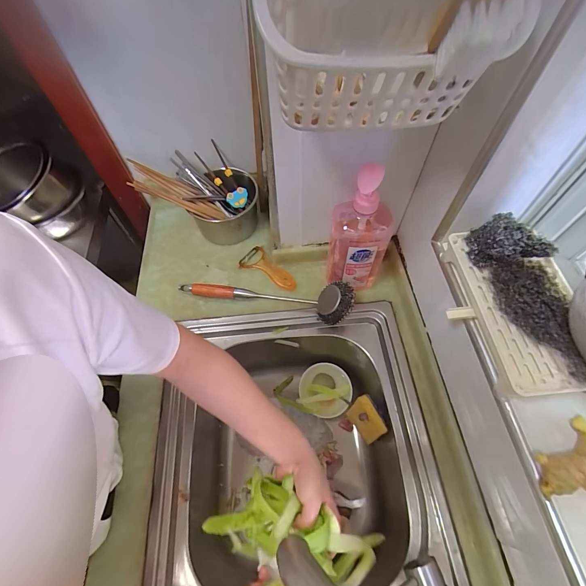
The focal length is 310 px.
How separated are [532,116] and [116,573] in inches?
29.35

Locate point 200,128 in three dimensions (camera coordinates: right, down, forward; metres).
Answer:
(-0.202, -0.358, 0.686)

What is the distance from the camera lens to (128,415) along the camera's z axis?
0.527m

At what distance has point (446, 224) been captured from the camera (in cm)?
45.6

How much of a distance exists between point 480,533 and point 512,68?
551mm

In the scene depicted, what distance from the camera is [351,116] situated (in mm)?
309

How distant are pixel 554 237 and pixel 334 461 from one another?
56.7cm

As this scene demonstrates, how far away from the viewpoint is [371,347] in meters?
0.606

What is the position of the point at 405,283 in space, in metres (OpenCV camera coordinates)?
(0.217, -0.019, 0.606)

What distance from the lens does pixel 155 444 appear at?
0.516 m

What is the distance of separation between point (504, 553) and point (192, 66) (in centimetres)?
84.0

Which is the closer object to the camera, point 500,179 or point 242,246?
point 500,179

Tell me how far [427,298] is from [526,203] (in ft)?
0.738

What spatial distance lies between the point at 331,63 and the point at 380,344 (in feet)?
1.578

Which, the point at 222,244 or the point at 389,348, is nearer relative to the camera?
the point at 389,348

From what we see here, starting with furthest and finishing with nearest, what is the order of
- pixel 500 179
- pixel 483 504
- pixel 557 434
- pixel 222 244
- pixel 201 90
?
1. pixel 222 244
2. pixel 201 90
3. pixel 483 504
4. pixel 500 179
5. pixel 557 434

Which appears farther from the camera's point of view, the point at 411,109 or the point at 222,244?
the point at 222,244

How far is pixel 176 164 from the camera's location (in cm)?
68.0

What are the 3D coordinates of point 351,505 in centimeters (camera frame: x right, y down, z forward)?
(7.8, 28.4, 42.0)

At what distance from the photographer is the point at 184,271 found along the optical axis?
680 millimetres

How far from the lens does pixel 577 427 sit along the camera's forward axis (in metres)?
0.336

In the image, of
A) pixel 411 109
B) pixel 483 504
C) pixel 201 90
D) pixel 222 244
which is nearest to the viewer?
pixel 411 109

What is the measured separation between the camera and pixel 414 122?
31.9cm
